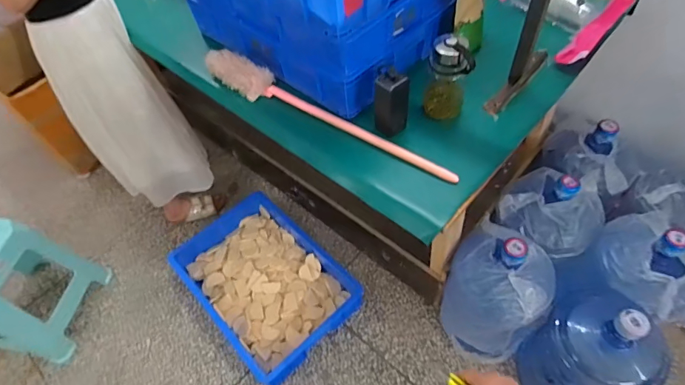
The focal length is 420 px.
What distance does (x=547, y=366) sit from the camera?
1.040m

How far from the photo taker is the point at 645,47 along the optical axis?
3.633 ft

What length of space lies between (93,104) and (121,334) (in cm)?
75.7

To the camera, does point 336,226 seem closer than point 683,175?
No

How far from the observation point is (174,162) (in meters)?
1.339

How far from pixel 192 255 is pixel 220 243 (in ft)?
0.338

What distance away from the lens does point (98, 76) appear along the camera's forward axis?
1092mm

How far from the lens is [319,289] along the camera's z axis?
1365 mm

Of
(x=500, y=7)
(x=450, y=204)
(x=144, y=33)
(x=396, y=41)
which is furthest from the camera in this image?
(x=144, y=33)

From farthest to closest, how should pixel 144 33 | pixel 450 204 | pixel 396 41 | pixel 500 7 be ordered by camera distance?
pixel 144 33, pixel 500 7, pixel 396 41, pixel 450 204

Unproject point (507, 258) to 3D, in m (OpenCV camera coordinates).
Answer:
(0.391, 0.157, 0.983)

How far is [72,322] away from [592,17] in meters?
1.721

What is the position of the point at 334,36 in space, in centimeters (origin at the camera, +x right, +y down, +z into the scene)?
(-1.4, -27.8, 74.2)

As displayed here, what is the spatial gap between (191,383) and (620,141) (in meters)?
1.404

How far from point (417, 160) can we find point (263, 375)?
0.844 metres

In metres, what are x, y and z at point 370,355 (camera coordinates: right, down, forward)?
(0.085, 0.499, 1.270)

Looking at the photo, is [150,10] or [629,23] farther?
[150,10]

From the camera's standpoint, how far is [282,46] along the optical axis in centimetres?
89.4

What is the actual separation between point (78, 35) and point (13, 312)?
0.832 meters

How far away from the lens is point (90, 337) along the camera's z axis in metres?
1.381

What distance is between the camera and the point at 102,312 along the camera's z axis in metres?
1.425

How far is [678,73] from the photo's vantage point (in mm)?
1051
